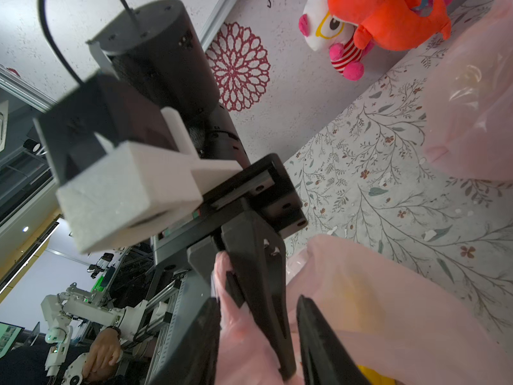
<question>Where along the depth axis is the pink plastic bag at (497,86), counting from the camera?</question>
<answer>20.7 centimetres</answer>
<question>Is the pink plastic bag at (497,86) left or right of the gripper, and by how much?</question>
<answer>right by 22.8 centimetres</answer>
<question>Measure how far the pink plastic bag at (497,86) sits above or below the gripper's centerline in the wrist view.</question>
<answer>up by 7.8 centimetres</answer>
